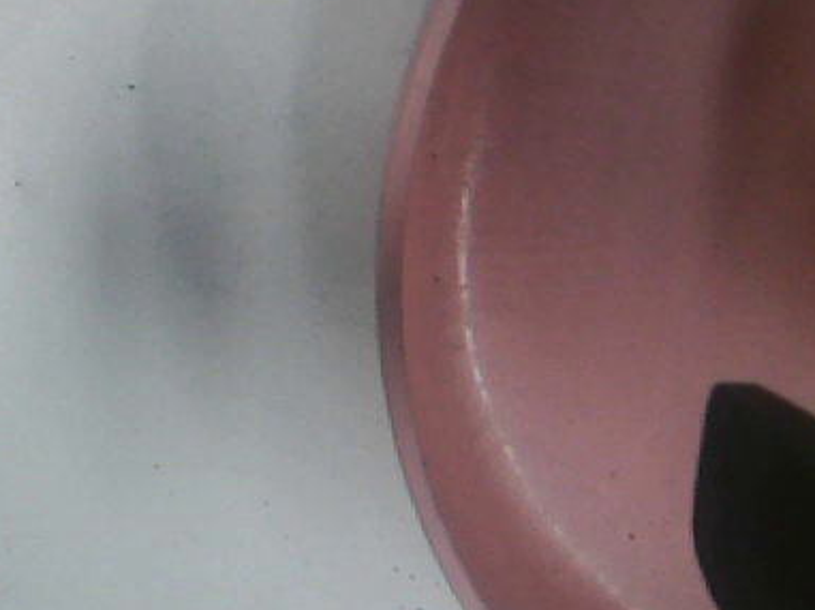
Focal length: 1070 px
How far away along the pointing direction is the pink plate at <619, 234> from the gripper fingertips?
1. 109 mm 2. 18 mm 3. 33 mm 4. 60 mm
4
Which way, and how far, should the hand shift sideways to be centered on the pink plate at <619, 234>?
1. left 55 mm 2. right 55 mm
2
